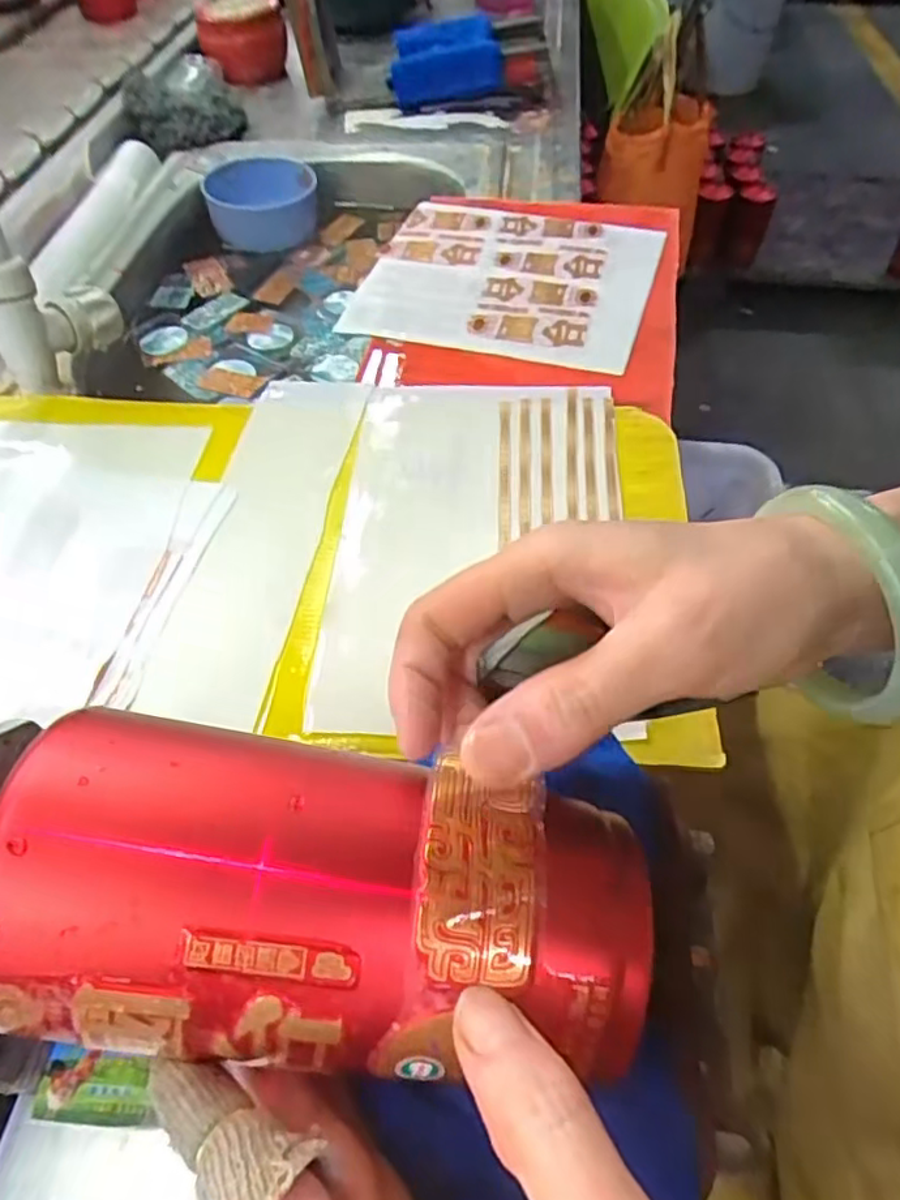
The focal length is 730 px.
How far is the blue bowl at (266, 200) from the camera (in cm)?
73.9
